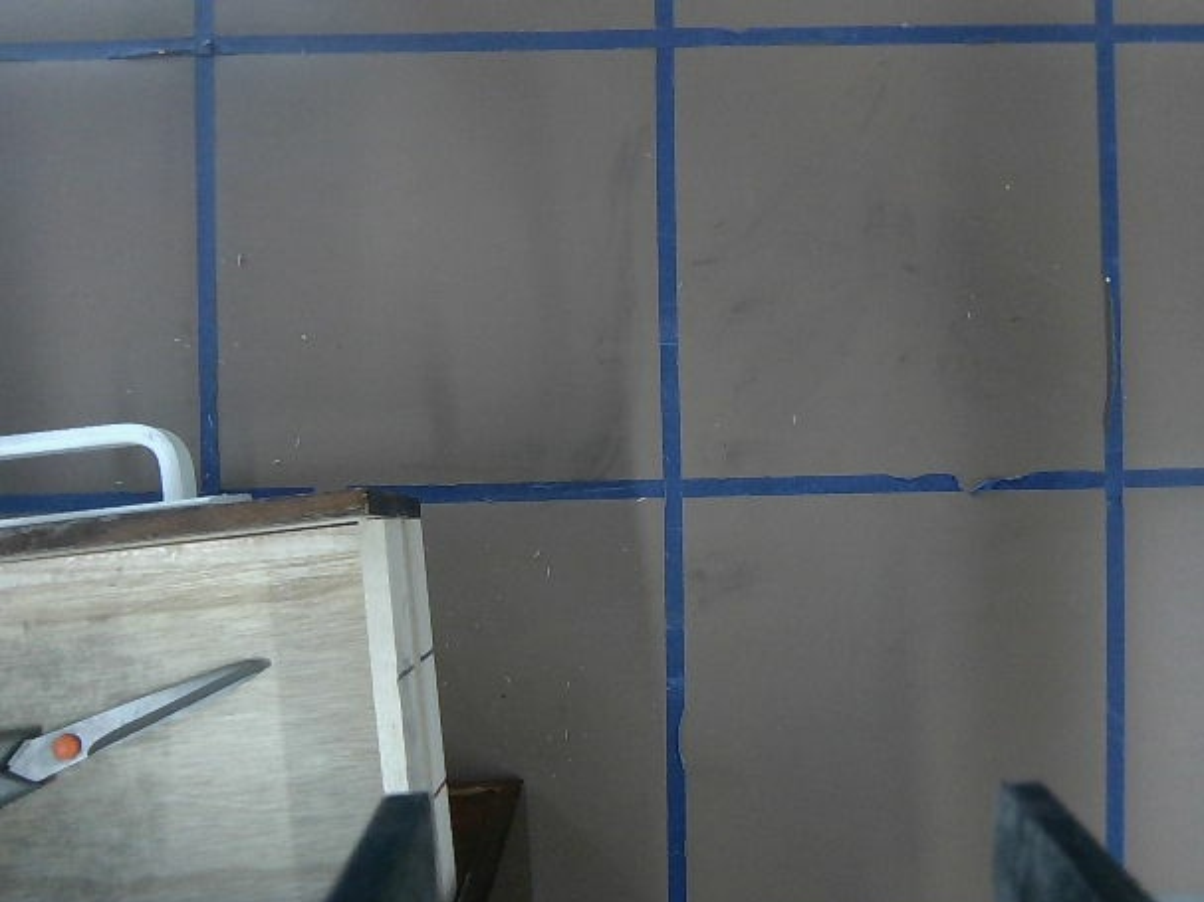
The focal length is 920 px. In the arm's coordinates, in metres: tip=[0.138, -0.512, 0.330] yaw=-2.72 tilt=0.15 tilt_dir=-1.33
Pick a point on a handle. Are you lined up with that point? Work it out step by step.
Handle: at (179, 484)
Going straight down, the gripper lands at: (651, 617)
Error right in the picture ≈ -0.230 m
Error up in the picture ≈ 0.074 m
Picture right, in the arm's axes = (cos(yaw), sin(yaw)) = (cos(-2.72), sin(-2.72)) = (-0.912, -0.409)
Picture up, in the arm's axes = (-sin(yaw), cos(yaw)) = (0.409, -0.912)
Move = error right * picture right + error up * picture up = -0.230 * (-0.912, -0.409) + 0.074 * (0.409, -0.912) = (0.240, 0.027) m
Target = tip + move = (0.138, -0.512) + (0.240, 0.027) = (0.378, -0.485) m
Distance to move = sqrt(0.240^2 + 0.027^2) = 0.242 m
Lined up (within 0.02 m)? 0.242 >= 0.02, so no
